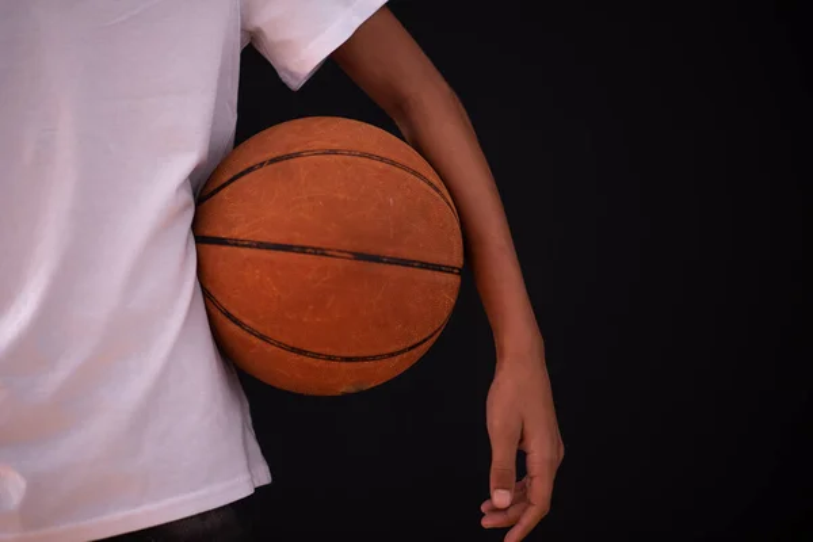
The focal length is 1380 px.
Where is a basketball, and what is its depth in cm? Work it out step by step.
Location: (325, 255)
Edge pixels: (304, 119), (347, 390)
Size in the image = √((347 - 304)² + (390 - 119)²) = 274 px
True size ≈ 23.8 cm
Depth = focal length × true size / size in the image = 1380 × 23.8 / 274 = 119.9 cm
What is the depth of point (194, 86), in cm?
118.8
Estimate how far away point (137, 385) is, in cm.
116.3
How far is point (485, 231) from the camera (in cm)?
129.9
